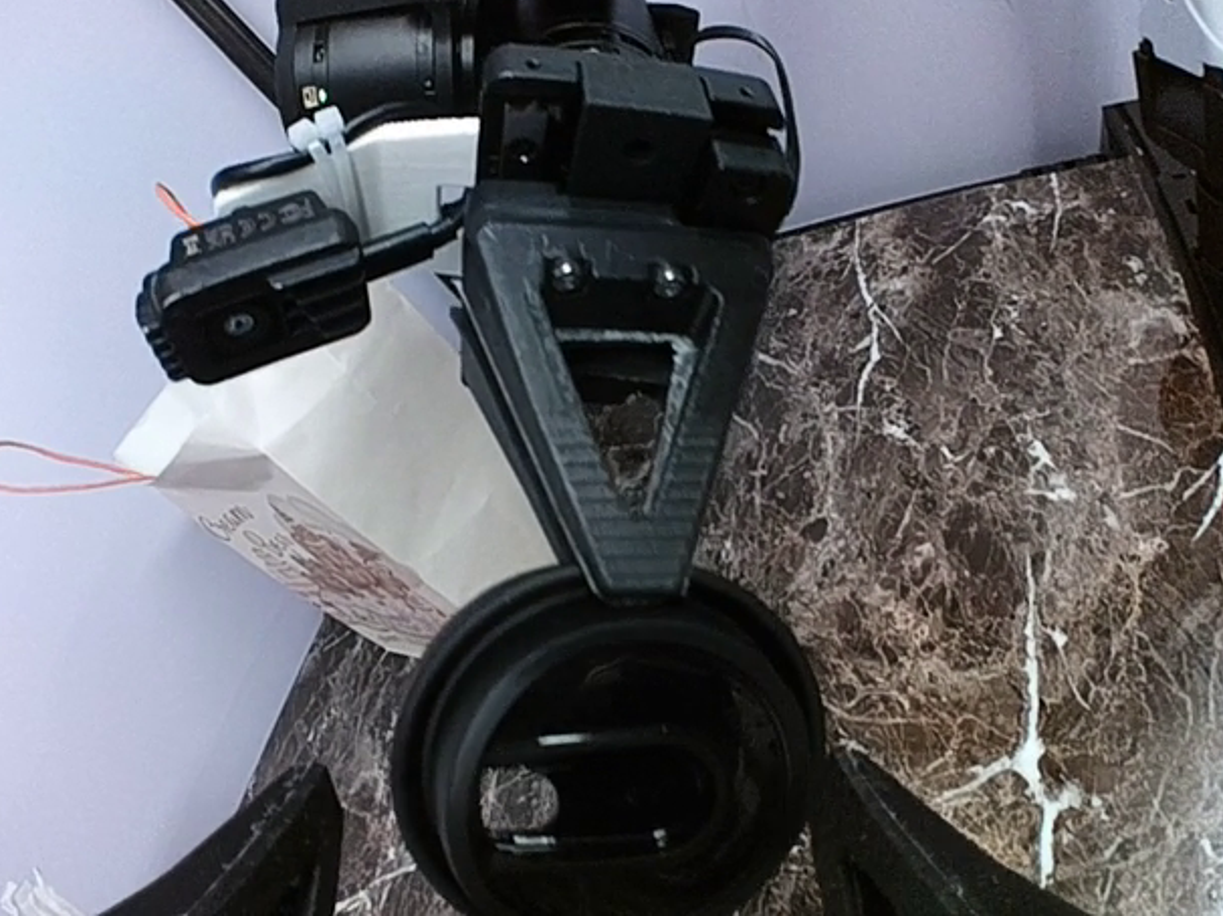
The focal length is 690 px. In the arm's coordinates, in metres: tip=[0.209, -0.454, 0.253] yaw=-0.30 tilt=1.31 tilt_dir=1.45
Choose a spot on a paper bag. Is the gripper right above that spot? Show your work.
Paper bag: pixel (348, 467)
Where the gripper would land: (686, 843)
Gap right in the picture ≈ -0.142 m
Gap up in the picture ≈ 0.183 m
Picture right, in the arm's axes = (cos(yaw), sin(yaw)) = (cos(-0.30), sin(-0.30)) = (0.955, -0.296)
Picture up, in the arm's axes = (-sin(yaw), cos(yaw)) = (0.296, 0.955)
Move = gap right · picture right + gap up · picture up = -0.142 · (0.955, -0.296) + 0.183 · (0.296, 0.955) = (-0.081, 0.217) m
Target = tip + move = (0.209, -0.454) + (-0.081, 0.217) = (0.128, -0.237) m
Length of the move = √((-0.081)² + 0.217²) = 0.232 m
Lined up (within 0.02 m)? 0.232 ≥ 0.02, so no
